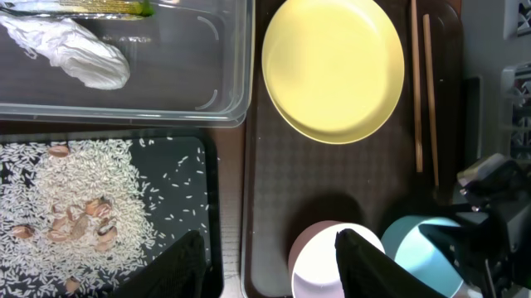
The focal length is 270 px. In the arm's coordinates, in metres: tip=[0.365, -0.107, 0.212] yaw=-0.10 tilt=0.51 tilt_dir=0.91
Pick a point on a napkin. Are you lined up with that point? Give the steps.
Napkin: pixel (73, 54)
Where the gripper would land: (212, 172)
Error right in the image: about -0.125 m
Error up in the image: about 0.113 m
Image right, in the arm's axes = (cos(yaw), sin(yaw)) = (cos(-0.10), sin(-0.10)) = (0.995, -0.100)
Image up, in the arm's axes = (-sin(yaw), cos(yaw)) = (0.100, 0.995)
Move = error right * image right + error up * image up = -0.125 * (0.995, -0.100) + 0.113 * (0.100, 0.995) = (-0.113, 0.125) m
New position = tip + move = (0.365, -0.107) + (-0.113, 0.125) = (0.252, 0.018) m
Distance to move = sqrt((-0.113)^2 + 0.125^2) = 0.169 m
Lined up (within 0.02 m)? 0.169 >= 0.02, so no
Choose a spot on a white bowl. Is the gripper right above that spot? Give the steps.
White bowl: pixel (319, 264)
Where the gripper would land: (212, 172)
Error right in the image: about 0.134 m
Error up in the image: about -0.119 m
Image right, in the arm's axes = (cos(yaw), sin(yaw)) = (cos(-0.10), sin(-0.10)) = (0.995, -0.100)
Image up, in the arm's axes = (-sin(yaw), cos(yaw)) = (0.100, 0.995)
Move = error right * image right + error up * image up = 0.134 * (0.995, -0.100) + (-0.119) * (0.100, 0.995) = (0.121, -0.132) m
New position = tip + move = (0.365, -0.107) + (0.121, -0.132) = (0.486, -0.239) m
Distance to move = sqrt(0.121^2 + (-0.132)^2) = 0.179 m
Lined up (within 0.02 m)? 0.179 >= 0.02, so no
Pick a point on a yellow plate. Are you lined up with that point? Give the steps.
Yellow plate: pixel (334, 68)
Where the gripper would land: (212, 172)
Error right in the image: about 0.149 m
Error up in the image: about 0.129 m
Image right, in the arm's axes = (cos(yaw), sin(yaw)) = (cos(-0.10), sin(-0.10)) = (0.995, -0.100)
Image up, in the arm's axes = (-sin(yaw), cos(yaw)) = (0.100, 0.995)
Move = error right * image right + error up * image up = 0.149 * (0.995, -0.100) + 0.129 * (0.100, 0.995) = (0.161, 0.113) m
New position = tip + move = (0.365, -0.107) + (0.161, 0.113) = (0.526, 0.006) m
Distance to move = sqrt(0.161^2 + 0.113^2) = 0.197 m
Lined up (within 0.02 m)? 0.197 >= 0.02, so no
